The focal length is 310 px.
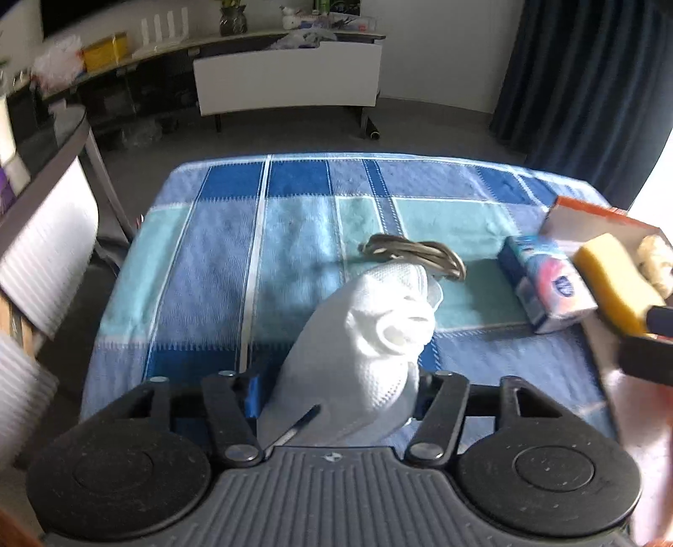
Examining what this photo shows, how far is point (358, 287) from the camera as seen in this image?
0.413ft

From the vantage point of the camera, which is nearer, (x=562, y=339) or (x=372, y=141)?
(x=562, y=339)

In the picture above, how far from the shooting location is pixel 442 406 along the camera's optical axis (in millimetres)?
78

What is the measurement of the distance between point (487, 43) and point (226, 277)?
1.63 meters

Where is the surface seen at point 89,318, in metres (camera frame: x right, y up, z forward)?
(-0.571, -0.071, 0.564)

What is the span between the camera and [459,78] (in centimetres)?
120.4

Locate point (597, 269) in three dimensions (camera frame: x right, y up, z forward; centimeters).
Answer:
(20.6, 1.4, 18.2)

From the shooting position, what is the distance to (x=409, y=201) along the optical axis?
0.26 m

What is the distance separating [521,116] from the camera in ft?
3.48

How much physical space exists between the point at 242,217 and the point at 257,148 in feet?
3.13

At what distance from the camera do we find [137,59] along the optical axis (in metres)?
0.72

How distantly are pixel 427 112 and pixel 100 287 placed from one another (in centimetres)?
152.5

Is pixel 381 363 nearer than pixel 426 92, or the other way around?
pixel 381 363

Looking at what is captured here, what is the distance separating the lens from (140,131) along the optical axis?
1.03m

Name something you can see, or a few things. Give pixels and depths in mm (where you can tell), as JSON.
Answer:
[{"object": "white textured cloth", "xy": [366, 337], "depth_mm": 105}, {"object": "grey-beige coiled band", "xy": [414, 253]}]

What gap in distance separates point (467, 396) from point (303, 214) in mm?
189

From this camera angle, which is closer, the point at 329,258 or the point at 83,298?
the point at 329,258

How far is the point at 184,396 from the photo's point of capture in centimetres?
8.3
